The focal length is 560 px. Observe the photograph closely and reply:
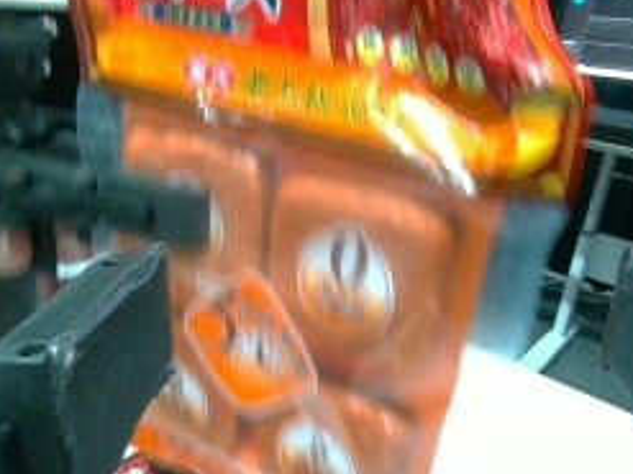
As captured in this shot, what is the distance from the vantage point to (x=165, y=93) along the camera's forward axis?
201 mm

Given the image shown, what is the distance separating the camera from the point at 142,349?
0.278 ft

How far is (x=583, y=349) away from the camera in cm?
176.2

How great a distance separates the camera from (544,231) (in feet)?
0.56

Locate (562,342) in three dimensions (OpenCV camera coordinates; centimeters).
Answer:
(78.5, 33.5, 174.2)

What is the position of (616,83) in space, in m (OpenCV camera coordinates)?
(0.817, -0.419, 1.496)

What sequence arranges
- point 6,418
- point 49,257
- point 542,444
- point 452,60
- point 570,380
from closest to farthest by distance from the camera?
point 6,418
point 452,60
point 49,257
point 542,444
point 570,380

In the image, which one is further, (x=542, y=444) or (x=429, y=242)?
(x=542, y=444)

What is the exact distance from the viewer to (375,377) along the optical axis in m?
0.19

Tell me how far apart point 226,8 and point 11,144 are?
0.10 metres

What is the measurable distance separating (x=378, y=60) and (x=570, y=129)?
2.44 inches

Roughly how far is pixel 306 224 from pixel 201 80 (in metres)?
0.06

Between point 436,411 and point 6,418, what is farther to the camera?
point 436,411

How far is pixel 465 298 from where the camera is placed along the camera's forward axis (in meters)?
0.17

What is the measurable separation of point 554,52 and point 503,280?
0.07 m

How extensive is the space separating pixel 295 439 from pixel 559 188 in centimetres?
12.9

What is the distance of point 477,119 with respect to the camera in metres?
0.17

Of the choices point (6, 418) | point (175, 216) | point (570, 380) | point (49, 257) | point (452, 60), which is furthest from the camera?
point (570, 380)

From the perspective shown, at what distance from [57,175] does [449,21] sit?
0.14 metres

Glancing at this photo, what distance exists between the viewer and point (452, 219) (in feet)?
0.55

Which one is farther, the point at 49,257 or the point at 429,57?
the point at 49,257

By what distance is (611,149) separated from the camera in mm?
1094

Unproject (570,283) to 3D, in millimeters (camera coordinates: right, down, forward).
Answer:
(791, 144, 1707)
